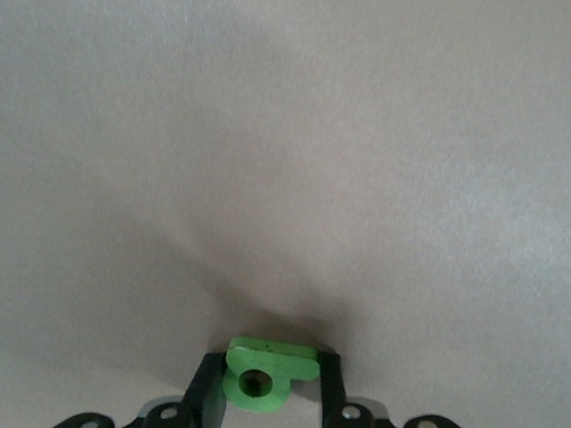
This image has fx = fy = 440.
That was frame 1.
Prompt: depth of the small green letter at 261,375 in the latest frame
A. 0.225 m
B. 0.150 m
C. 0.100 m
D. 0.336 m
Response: B

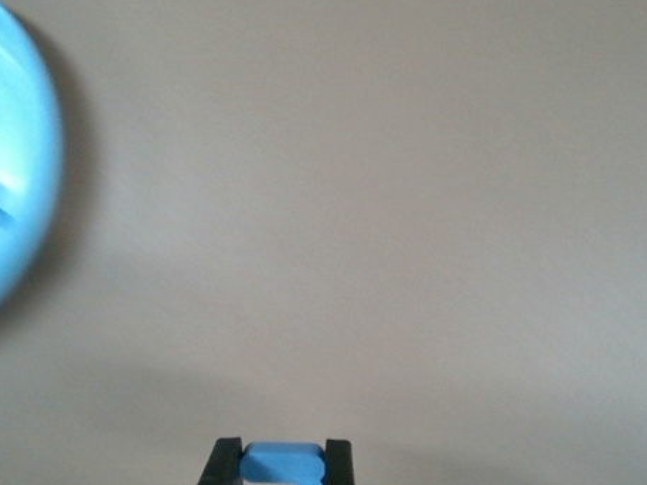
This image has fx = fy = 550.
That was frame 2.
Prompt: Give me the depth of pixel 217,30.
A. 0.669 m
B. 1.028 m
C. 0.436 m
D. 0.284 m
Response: D

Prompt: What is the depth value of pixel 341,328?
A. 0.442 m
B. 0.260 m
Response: B

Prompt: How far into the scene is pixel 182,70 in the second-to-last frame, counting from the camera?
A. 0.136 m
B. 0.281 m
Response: A

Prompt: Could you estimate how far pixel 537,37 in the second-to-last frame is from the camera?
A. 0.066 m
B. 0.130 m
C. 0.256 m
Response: B

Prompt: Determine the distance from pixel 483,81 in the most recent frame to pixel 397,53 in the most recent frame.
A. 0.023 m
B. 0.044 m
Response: B

